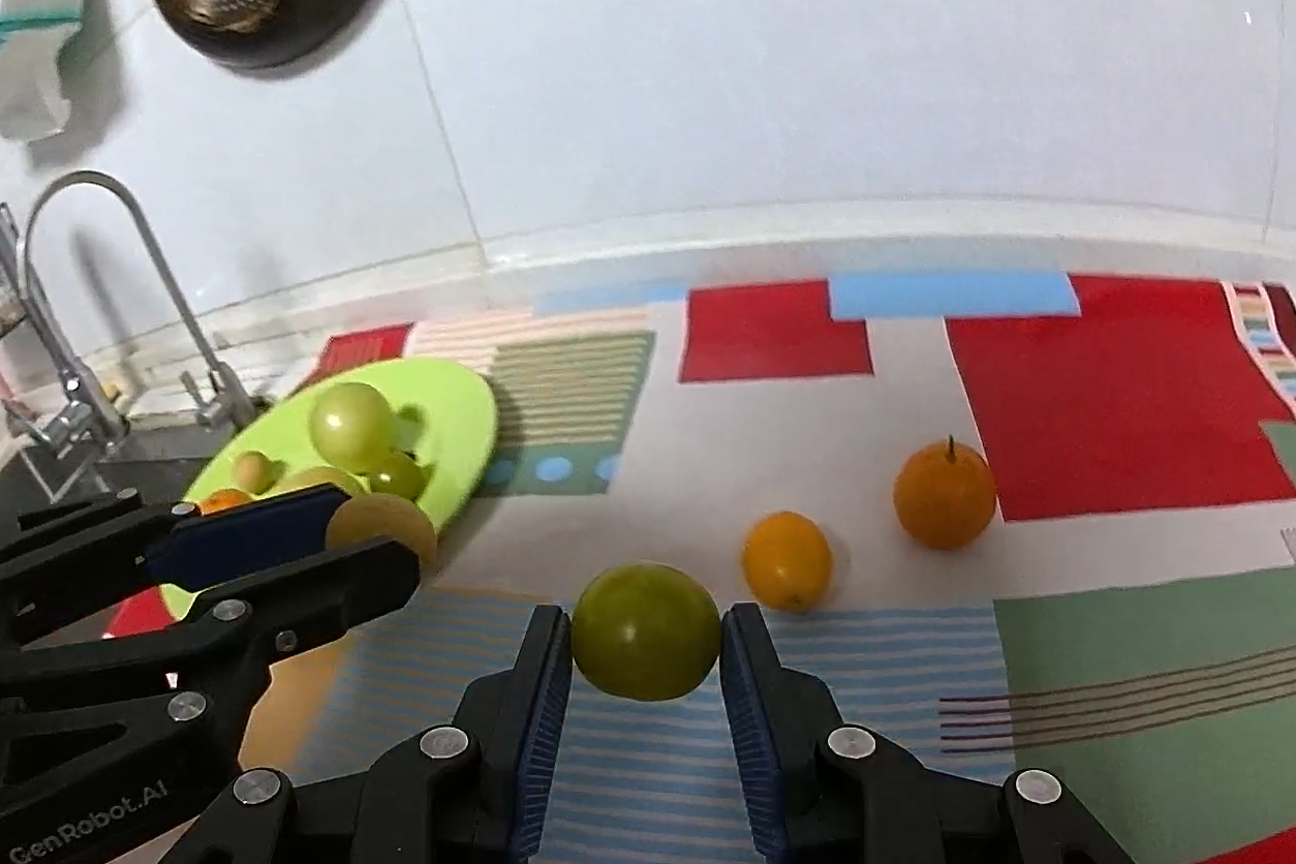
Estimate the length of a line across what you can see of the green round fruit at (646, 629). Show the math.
Actual size ≈ 2.6 cm
Opposite edges: (646, 563), (646, 700)
Apparent size = 700 - 563 = 137 px
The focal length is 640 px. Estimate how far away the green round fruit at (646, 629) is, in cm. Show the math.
Distance = focal length × actual size / apparent size = 640 × 2.6 / 137 = 12.1 cm
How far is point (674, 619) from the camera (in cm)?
11.2
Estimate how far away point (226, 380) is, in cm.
42.9
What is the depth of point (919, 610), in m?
0.21
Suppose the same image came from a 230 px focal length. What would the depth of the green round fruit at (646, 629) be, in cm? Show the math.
Distance = focal length × actual size / apparent size = 230 × 2.6 / 137 = 4.4 cm
